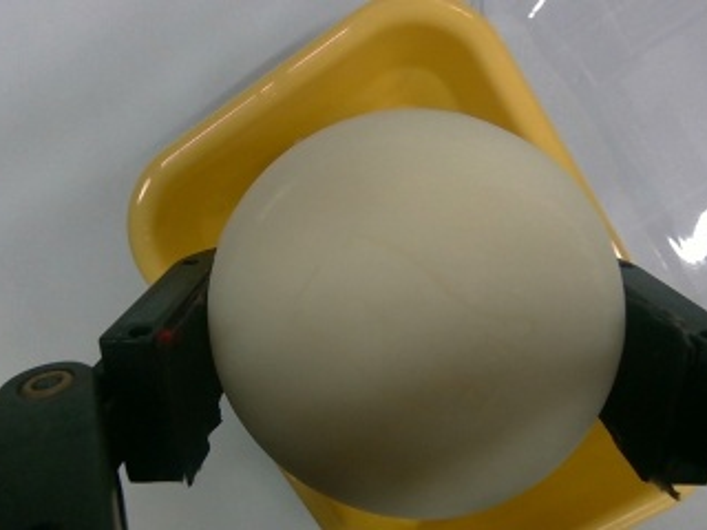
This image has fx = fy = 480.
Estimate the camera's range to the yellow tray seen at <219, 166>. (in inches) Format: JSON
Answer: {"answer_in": 4.6}
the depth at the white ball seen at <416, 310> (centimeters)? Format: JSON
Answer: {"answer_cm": 6.6}
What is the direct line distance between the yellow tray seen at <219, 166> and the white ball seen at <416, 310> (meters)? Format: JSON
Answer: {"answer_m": 0.073}
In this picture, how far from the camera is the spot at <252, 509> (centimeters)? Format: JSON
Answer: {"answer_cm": 15.6}
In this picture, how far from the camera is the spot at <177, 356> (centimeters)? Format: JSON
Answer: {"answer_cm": 7.0}
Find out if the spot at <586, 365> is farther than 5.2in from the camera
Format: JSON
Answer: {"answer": false}
